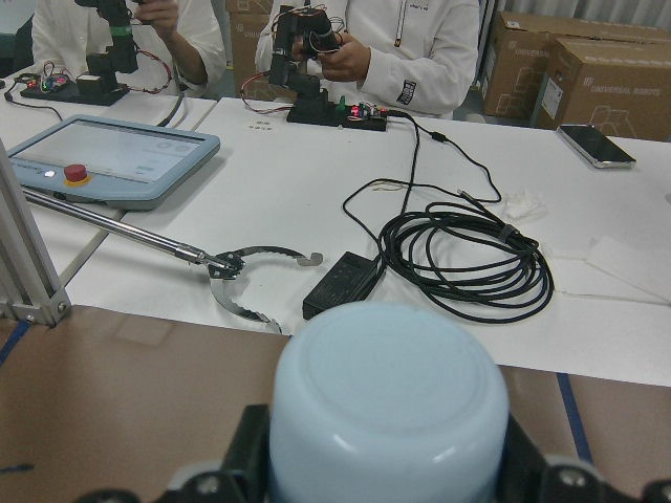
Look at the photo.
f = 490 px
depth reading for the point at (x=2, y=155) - 35.0 cm
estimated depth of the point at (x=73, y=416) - 37.6 cm
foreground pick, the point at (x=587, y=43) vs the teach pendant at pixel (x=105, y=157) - The teach pendant at pixel (x=105, y=157)
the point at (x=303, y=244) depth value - 67.1 cm
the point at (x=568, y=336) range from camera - 56.7 cm
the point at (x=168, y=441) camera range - 36.4 cm
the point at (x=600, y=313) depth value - 59.7 cm
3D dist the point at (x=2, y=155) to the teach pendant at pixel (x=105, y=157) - 44.3 cm
